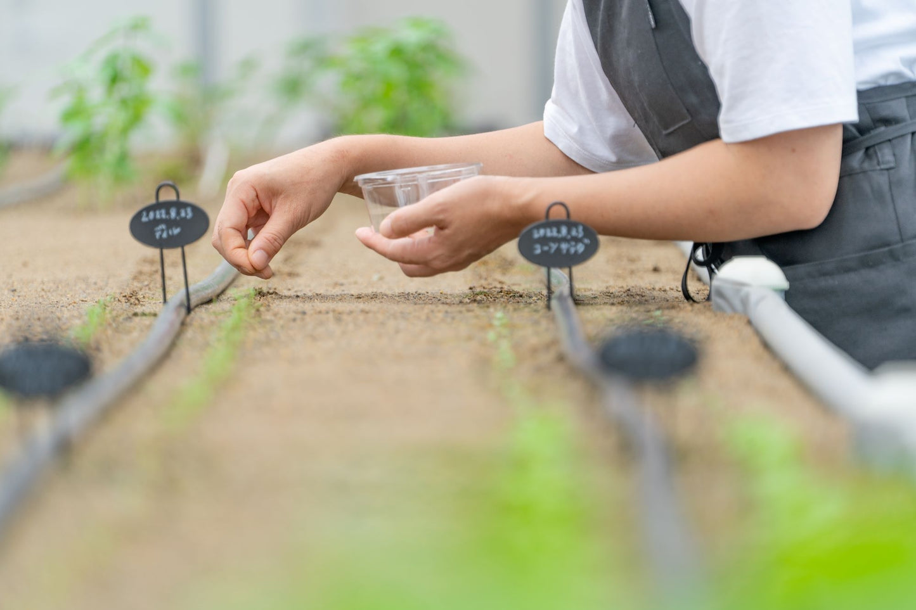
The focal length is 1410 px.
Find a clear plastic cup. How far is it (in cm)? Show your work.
Position in the image: (407, 186)
Edges: (366, 199), (481, 164)
Span in pixels = √((481 - 366)² + (199 - 164)²) = 120 px
True span ≈ 9.2 cm
Depth = focal length × true span / span in pixels = 1410 × 9.2 / 120 = 108.1 cm
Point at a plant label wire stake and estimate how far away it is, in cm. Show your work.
Position in the image: (170, 230)
Edges: (164, 182), (187, 312)
Span in pixels = √((187 - 164)² + (312 - 182)²) = 132 px
True span ≈ 10.1 cm
Depth = focal length × true span / span in pixels = 1410 × 10.1 / 132 = 107.9 cm
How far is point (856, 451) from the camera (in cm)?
74.1
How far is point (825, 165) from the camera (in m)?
0.95
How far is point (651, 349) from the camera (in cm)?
76.1
